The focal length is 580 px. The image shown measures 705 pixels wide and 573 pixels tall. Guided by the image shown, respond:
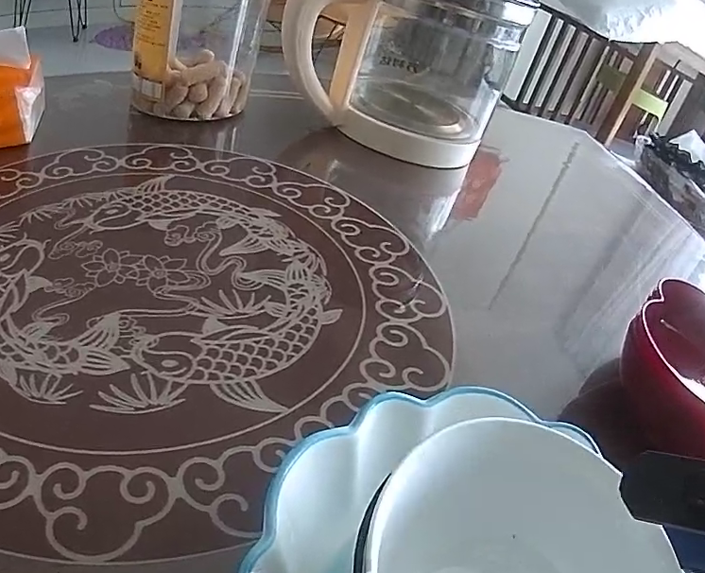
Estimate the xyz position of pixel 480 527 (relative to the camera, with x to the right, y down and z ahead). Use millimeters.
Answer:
(41, 73, 166)

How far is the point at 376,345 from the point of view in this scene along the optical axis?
0.31 meters

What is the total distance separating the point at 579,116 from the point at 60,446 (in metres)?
2.36

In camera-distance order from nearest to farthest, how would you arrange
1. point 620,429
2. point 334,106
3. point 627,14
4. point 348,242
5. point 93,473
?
point 93,473
point 620,429
point 348,242
point 334,106
point 627,14

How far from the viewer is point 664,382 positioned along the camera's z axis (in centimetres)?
28.4

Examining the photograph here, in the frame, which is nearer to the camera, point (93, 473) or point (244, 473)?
point (93, 473)

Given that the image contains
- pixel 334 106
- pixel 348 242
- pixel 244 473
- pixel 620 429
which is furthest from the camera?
pixel 334 106

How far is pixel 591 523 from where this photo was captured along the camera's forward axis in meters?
0.17

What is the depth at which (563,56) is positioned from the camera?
2.15 m

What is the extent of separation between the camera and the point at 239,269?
330 mm

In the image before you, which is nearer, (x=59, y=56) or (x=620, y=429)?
(x=620, y=429)

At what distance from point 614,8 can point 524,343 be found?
5.547ft

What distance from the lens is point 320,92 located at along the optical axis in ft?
1.62

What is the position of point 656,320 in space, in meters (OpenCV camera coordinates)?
(0.206, 0.011, 0.360)

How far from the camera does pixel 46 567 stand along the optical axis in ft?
0.56

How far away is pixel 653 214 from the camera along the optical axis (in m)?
0.65

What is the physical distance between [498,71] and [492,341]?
274mm

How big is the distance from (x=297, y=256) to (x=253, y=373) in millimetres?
104

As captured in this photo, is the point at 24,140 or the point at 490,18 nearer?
the point at 24,140

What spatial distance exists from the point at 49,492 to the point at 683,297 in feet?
1.34

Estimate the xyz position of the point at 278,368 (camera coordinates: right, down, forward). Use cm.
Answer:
(-3.6, 3.9, 27.8)

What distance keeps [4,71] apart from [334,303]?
1.036ft

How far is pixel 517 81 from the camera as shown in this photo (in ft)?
7.87
